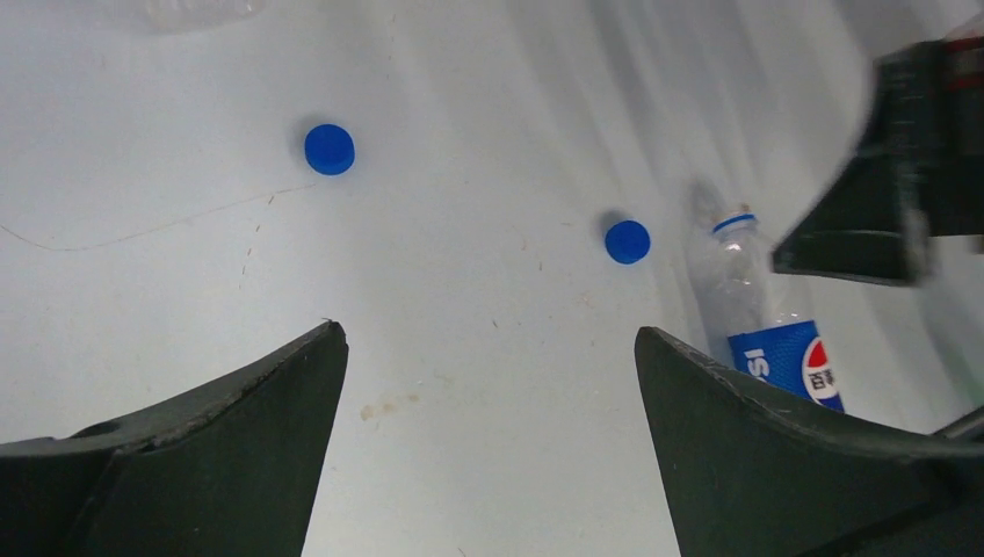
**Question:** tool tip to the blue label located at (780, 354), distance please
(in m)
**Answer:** 0.251 m

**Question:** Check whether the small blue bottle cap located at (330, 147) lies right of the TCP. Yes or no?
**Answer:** no

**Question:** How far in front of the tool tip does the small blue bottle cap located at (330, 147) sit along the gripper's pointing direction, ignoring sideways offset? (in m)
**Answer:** 0.180 m

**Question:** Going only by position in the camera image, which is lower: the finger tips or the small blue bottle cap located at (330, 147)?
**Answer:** the finger tips

